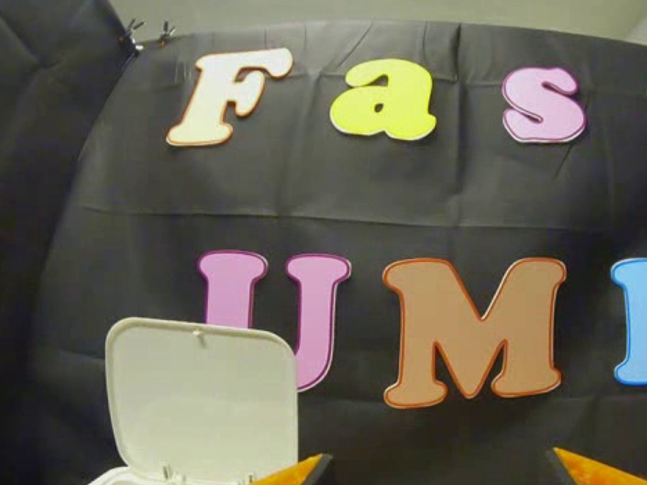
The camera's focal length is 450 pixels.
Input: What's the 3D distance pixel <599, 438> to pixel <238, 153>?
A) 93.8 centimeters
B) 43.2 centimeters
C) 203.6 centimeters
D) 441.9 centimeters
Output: A
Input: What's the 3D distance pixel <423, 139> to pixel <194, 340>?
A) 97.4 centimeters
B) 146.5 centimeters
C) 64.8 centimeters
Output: C
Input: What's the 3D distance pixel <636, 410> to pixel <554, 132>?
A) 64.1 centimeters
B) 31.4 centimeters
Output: A
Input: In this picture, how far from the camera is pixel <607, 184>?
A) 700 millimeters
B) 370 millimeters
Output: A
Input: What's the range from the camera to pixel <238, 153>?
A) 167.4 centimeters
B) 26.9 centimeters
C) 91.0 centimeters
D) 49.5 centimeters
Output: C
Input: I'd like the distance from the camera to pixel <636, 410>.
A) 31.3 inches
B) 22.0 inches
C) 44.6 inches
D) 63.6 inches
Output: B
